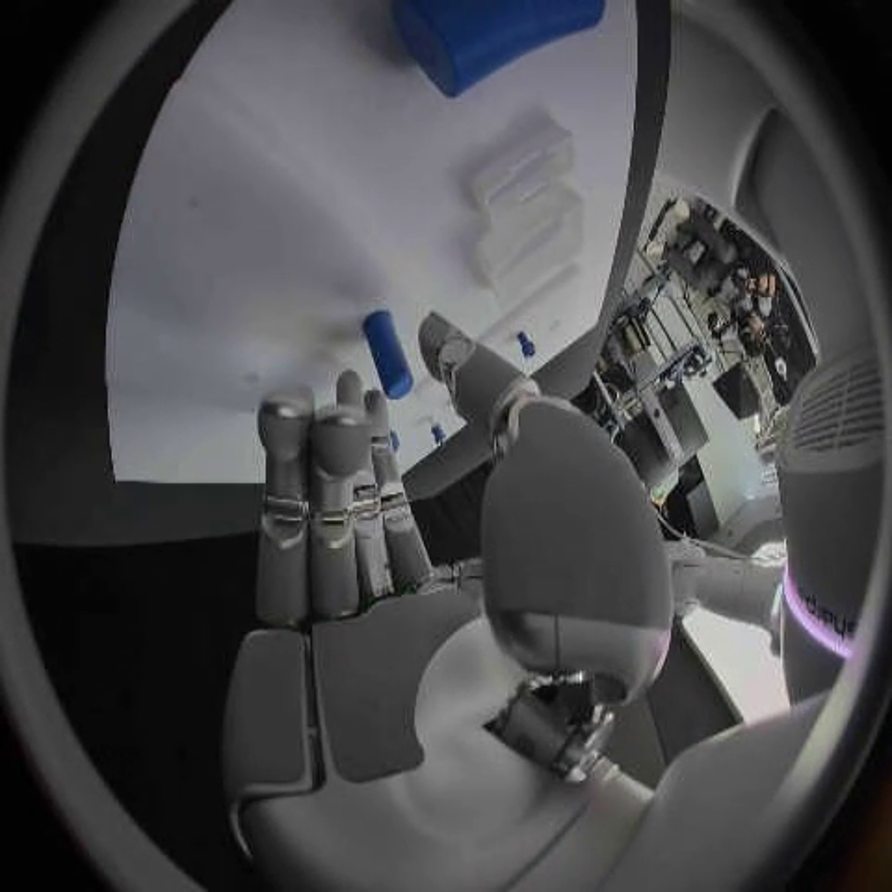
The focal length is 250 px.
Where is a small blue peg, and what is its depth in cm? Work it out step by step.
Location: (385, 348)
Endpoints: (372, 313), (402, 396)
Apparent size = √((402 - 372)² + (396 - 313)²) = 88 px
Actual size ≈ 4.2 cm
Depth = focal length · actual size / apparent size = 250 · 4.2 / 88 = 11.9 cm
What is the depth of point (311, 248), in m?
0.088
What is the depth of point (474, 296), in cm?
16.2
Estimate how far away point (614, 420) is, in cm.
107.6
